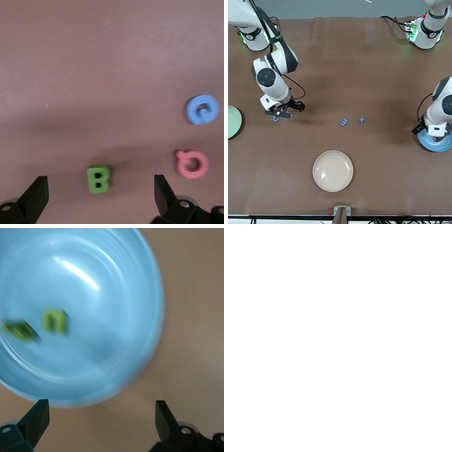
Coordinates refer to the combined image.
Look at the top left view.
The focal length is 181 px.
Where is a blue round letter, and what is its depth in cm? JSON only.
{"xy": [202, 109], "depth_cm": 19.1}
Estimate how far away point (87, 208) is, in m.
0.217
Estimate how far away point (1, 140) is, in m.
0.208
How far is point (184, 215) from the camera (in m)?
0.094
